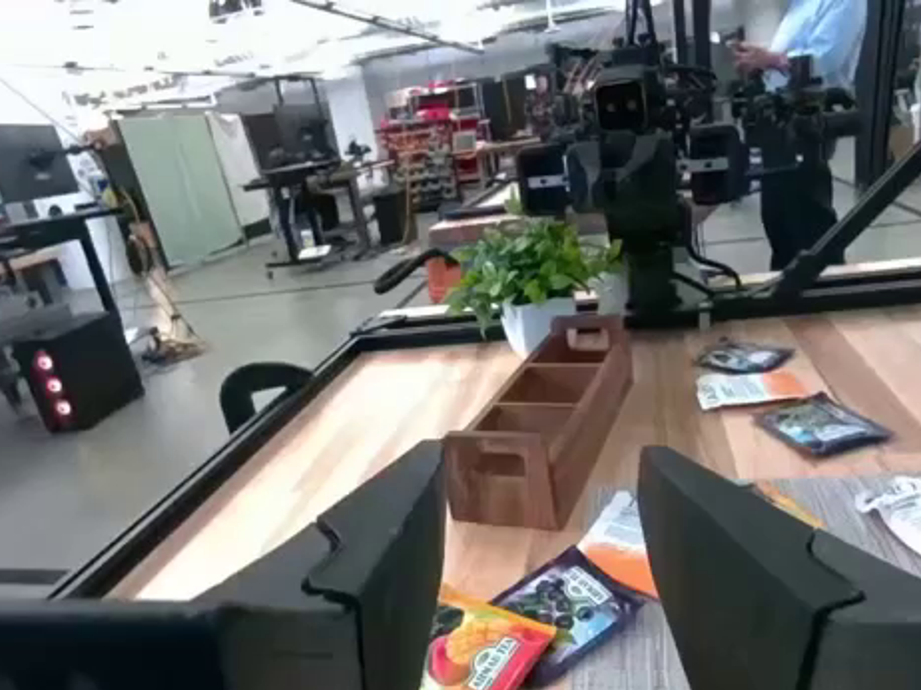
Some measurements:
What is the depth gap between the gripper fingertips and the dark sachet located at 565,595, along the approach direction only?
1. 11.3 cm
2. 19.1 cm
2
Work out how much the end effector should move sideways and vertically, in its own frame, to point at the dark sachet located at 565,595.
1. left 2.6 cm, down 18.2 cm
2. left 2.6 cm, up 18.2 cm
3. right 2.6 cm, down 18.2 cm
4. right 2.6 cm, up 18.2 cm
3
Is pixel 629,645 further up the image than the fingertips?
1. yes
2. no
2
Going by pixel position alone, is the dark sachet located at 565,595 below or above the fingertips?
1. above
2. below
2
